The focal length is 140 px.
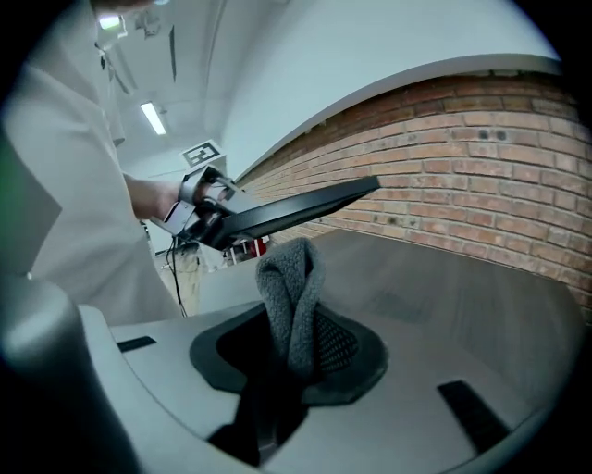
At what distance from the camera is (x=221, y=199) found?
183 mm

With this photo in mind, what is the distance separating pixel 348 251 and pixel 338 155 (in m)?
0.577

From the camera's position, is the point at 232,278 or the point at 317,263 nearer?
the point at 317,263

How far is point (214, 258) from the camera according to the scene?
6.540 ft

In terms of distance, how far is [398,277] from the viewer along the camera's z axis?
354 mm

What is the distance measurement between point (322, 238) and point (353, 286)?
43.2 centimetres

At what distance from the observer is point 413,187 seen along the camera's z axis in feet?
1.564

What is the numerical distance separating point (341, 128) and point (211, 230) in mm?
869

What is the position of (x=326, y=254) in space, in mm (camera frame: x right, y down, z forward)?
(136, 87, 581)

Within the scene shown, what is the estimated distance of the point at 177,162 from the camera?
2643 millimetres

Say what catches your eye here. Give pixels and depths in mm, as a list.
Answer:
- dark grey fuzzy cloth (290, 286): 92 mm

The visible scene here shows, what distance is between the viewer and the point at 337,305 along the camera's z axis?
306 millimetres

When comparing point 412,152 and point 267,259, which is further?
point 412,152

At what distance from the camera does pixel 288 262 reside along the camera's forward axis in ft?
0.311

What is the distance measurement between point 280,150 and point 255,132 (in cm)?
40.0

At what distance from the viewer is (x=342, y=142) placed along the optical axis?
705mm

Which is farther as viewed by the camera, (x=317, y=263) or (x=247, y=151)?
(x=247, y=151)

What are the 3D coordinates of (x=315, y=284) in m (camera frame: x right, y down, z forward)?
(0.015, 0.036, 0.095)
